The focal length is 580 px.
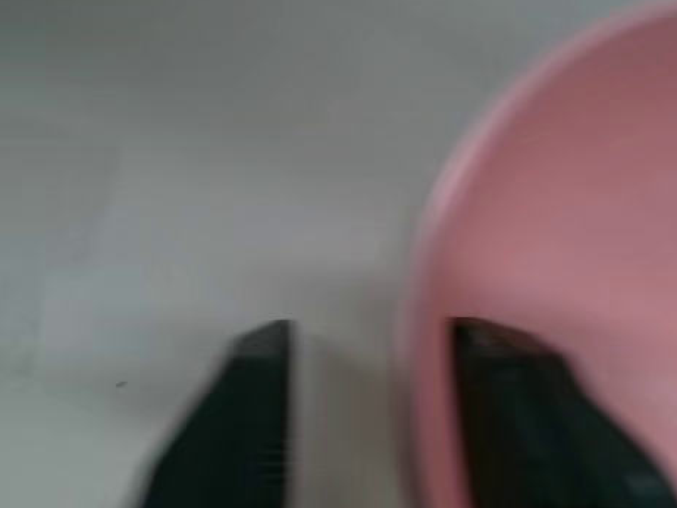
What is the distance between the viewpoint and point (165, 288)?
116mm

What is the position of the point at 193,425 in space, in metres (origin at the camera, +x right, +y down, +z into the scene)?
(-0.018, 0.021, 0.069)

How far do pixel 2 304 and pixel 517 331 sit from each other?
0.307 feet

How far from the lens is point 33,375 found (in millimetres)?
106

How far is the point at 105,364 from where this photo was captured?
0.358 ft

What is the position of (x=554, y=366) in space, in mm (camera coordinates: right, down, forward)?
(28, 15, 76)

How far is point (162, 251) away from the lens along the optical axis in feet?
0.388

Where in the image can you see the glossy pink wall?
(621, 263)

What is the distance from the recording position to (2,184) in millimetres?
112

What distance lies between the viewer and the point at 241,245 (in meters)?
0.120

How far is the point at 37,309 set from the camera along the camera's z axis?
110 millimetres

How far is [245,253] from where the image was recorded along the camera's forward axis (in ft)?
0.391
